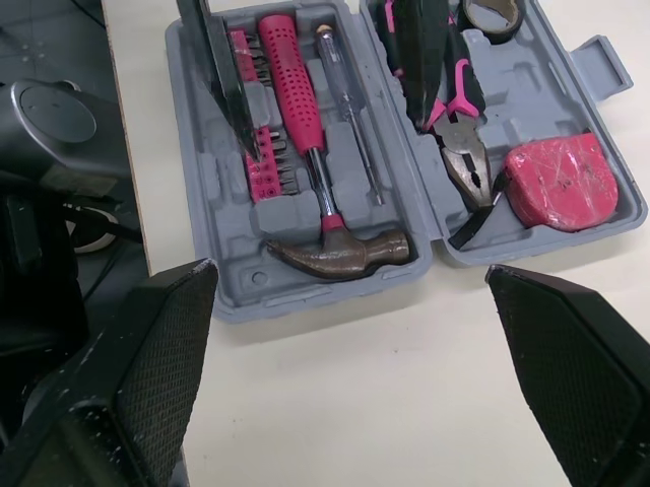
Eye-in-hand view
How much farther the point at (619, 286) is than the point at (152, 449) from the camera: 16 centimetres.
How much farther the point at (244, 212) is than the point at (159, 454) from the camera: 15 centimetres.
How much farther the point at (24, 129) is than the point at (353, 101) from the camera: 5 centimetres.
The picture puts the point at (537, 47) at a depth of 26 centimetres.
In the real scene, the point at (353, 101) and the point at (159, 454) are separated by 21 centimetres, point to point.
